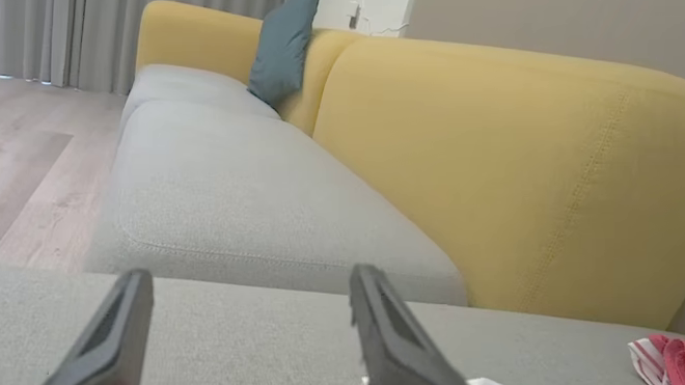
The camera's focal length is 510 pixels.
When you look at this photo, can you tell me which of the two, the spot at pixel x=43, y=245 or the spot at pixel x=119, y=196, is positioned farther away from the camera that took it? Answer: the spot at pixel x=43, y=245
What is the distance between the camera and the spot at pixel x=141, y=57? Answer: around 274.0 centimeters
Please tell me the depth of the spot at pixel x=438, y=284 as seen from the camera. Answer: around 78.6 centimeters
Is the gap between the camera and the spot at pixel x=370, y=283 smaller than 4 centimeters? Answer: nope
Estimate the camera's range to the spot at pixel x=637, y=77. Answer: around 78.0 centimeters
Give me the depth of the spot at pixel x=598, y=74. Answer: around 80.3 centimeters
